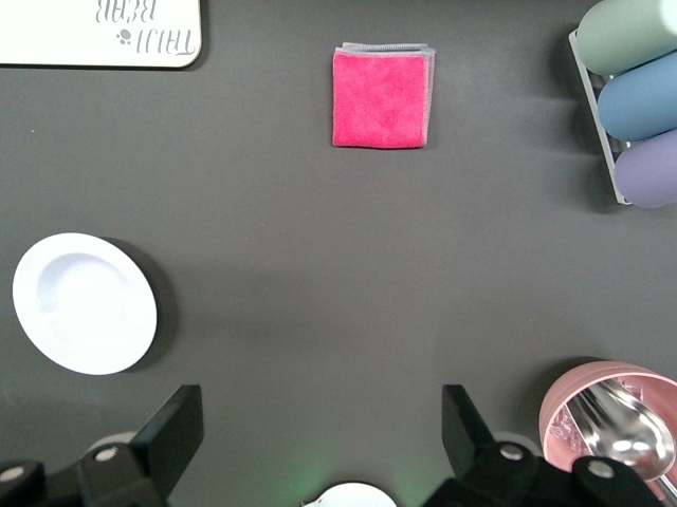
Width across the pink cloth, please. I'd estimate 12 cm.
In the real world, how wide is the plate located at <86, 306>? About 22 cm.
